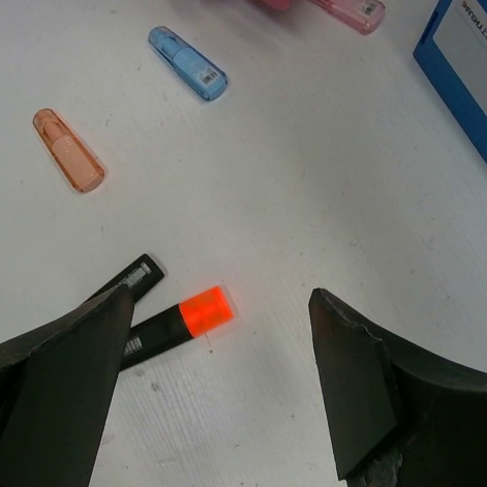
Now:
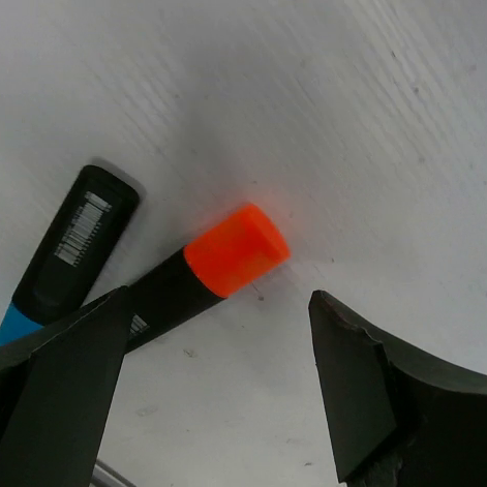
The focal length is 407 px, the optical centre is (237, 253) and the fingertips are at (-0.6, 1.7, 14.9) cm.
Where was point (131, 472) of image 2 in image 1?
out of view
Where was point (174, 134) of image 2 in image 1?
[191, 249]
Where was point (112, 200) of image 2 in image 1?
[152, 268]
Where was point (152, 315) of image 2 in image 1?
[147, 341]
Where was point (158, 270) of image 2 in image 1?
[161, 314]
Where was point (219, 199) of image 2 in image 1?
[204, 284]
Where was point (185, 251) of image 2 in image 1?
[180, 305]
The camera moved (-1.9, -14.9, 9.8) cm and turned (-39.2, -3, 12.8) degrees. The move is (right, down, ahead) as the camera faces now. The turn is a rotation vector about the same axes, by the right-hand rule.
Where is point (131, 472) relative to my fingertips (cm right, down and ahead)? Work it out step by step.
Same point in image 1: out of view, so can't triangulate
Depth: about 25.2 cm
Right of the camera = (x - centre x) * depth / focal length = (131 - 237) * 25.2 / 407 = -6.6 cm
Down from the camera = (y - centre y) * depth / focal length = (472 - 253) * 25.2 / 407 = 13.6 cm
From the fingertips = (right, down, depth) - fingertips = (-6.6, 13.6, 25.2) - (-0.6, 1.7, 14.9) = (-6.0, 11.9, 10.3) cm
Between the fingers? no
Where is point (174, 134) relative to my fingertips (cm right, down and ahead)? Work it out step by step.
Same point in image 1: (191, 249)
Lens distortion: small
With the camera's turn undone = (191, 249) rotated by (39.2, 3, -12.8) degrees = (165, -69)
Shift in y = -69 - 134 = -203 px
Pixels from centre = -69 - 253 = -322 px
Depth = (focal length * move down - pixels from centre * move ahead) / shift = (407 * (-14.9) - (-322) * 9.8) / (-203) = (-6064.3 - (-3155.6)) / (-203) = -2908.7 / (-203) = 14.3 cm
Right of the camera = (x - centre x) * depth / focal length = (174 - 237) * 14.3 / 407 = -2.2 cm
Down from the camera = (y - centre y) * depth / focal length = (134 - 253) * 14.3 / 407 = -4.2 cm
From the fingertips = (right, down, depth) - fingertips = (-2.2, -4.2, 14.3) - (-0.6, 1.7, 14.9) = (-1.6, -5.9, -0.6) cm
Between the fingers? no
